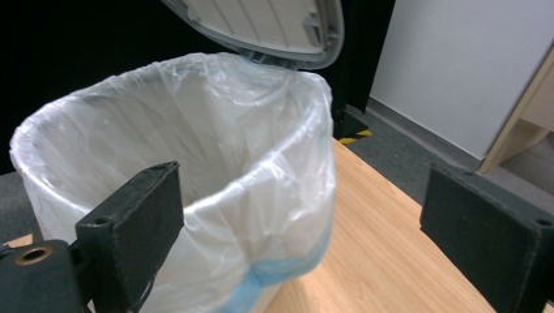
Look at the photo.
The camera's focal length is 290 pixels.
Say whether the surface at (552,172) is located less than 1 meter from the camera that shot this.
no
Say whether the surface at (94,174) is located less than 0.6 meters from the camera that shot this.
yes
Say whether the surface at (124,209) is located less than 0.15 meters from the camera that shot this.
yes
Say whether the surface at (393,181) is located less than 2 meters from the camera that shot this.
yes
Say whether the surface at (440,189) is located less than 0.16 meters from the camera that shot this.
yes
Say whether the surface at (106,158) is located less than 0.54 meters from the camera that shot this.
yes
